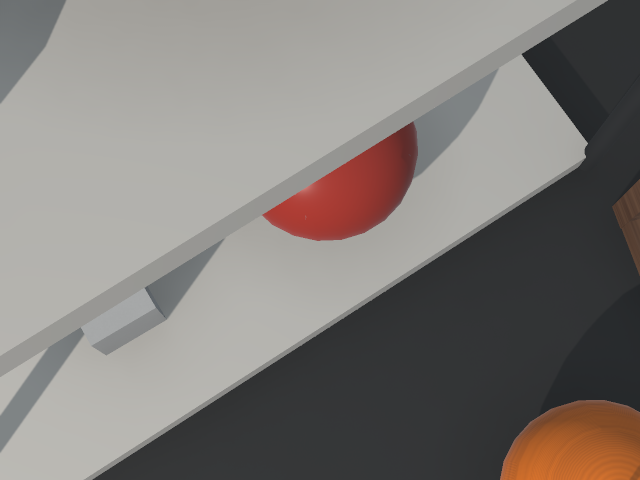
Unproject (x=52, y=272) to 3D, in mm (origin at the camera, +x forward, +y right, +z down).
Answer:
(233, -61, 7)

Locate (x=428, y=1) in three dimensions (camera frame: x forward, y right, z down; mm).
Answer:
(249, 26, -58)

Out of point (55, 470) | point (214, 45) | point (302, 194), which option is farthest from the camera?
point (55, 470)

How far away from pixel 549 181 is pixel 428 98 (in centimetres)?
26.9

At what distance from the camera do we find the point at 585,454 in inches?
16.32

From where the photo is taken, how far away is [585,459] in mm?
413

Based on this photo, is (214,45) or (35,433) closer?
(214,45)

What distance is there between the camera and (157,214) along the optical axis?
23.6 centimetres

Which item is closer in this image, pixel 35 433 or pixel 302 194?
pixel 302 194

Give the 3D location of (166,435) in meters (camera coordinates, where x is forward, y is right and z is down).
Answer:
(0.488, -0.073, 0.093)

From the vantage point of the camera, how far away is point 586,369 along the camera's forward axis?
495mm

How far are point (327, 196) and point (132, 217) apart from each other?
7.89 inches

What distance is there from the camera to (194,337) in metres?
0.483

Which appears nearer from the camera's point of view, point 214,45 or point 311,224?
point 214,45

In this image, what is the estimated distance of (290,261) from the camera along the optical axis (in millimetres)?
491

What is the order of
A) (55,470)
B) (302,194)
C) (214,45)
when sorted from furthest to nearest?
(55,470), (302,194), (214,45)

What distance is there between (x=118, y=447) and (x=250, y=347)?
0.075 metres

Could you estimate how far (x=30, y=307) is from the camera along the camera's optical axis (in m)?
0.231

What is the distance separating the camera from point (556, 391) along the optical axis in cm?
49.2

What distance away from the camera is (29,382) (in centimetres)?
47.8

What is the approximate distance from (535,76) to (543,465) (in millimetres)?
198

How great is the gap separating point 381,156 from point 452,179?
0.261 feet
